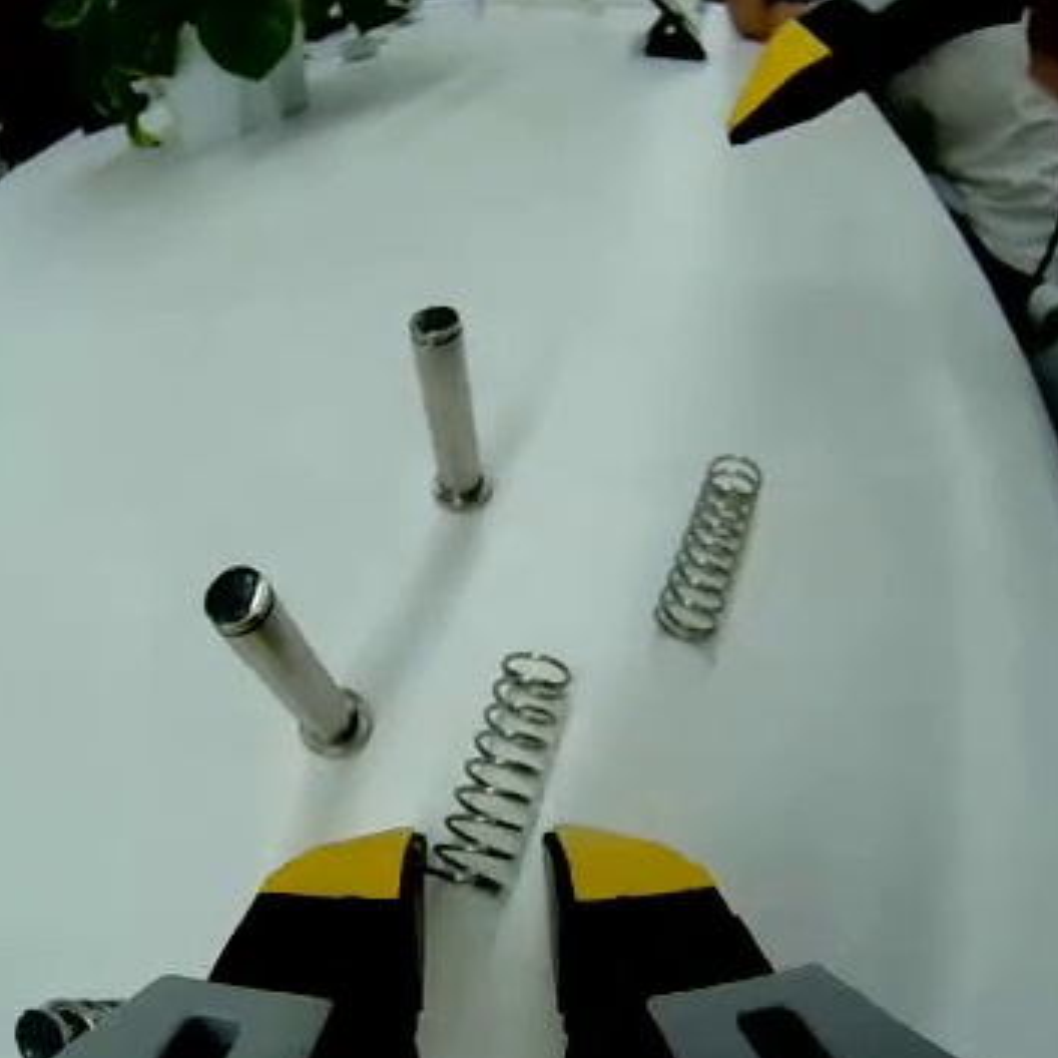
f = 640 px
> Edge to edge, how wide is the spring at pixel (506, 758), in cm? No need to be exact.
2 centimeters
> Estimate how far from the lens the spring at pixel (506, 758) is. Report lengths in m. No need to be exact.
0.14 meters
